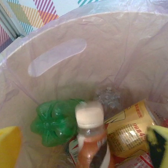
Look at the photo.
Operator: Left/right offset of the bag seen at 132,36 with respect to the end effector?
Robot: It comes to 6.3 centimetres right.
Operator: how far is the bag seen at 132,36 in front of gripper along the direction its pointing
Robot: I'd say 12.5 centimetres.
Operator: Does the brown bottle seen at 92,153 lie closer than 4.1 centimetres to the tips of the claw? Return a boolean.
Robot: false
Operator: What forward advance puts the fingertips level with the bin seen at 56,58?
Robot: 13.2 centimetres in the pointing direction.
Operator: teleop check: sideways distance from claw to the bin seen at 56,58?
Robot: Just about 3.7 centimetres left.
